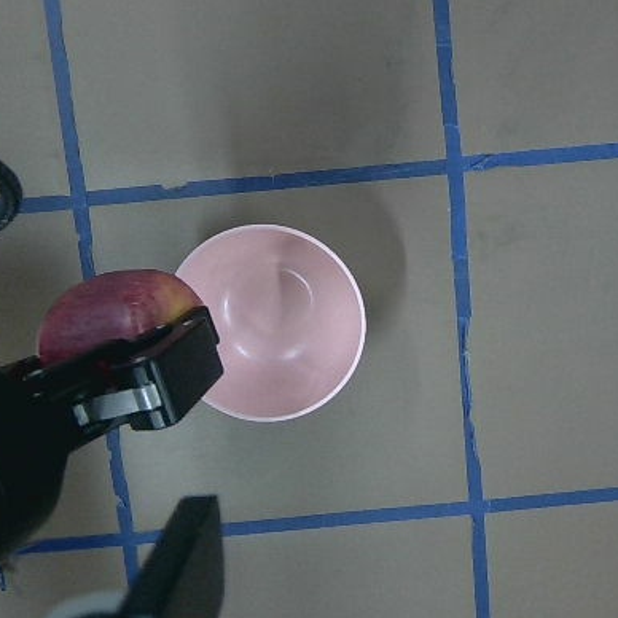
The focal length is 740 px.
Operator: How far back from the lens is the bowl located at (282, 300)?
Robot: 0.489 metres
Operator: How far back from the lens is the apple located at (117, 305)?
Robot: 0.299 metres
Operator: What's the span of the apple located at (117, 305) along its longest direction?
Robot: 0.064 metres
